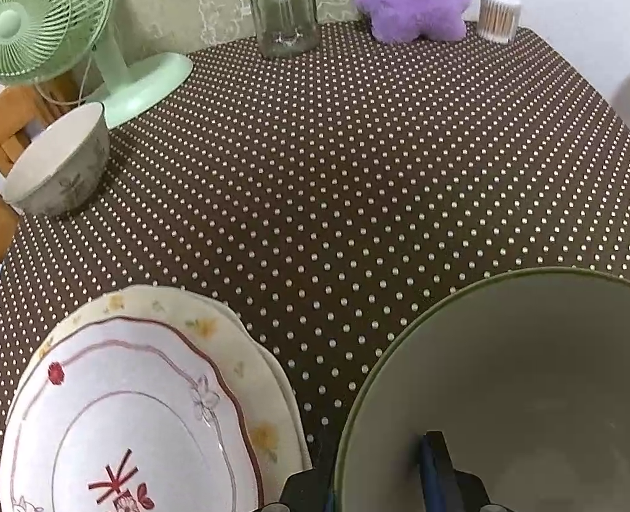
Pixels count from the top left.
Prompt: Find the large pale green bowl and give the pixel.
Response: (550,381)

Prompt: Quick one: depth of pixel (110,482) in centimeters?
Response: 15.0 cm.

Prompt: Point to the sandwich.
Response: Not in view.

